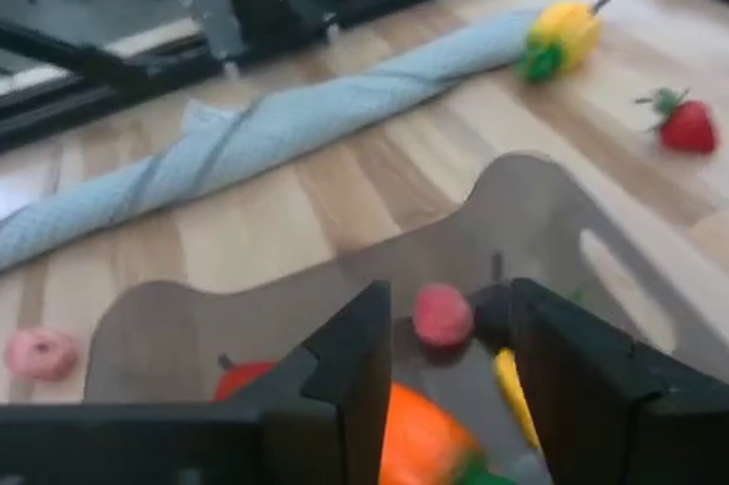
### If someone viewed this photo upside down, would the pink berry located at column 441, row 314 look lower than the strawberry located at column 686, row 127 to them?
No

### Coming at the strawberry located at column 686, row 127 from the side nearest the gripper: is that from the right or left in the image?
Left

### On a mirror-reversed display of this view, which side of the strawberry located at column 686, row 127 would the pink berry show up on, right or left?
Right

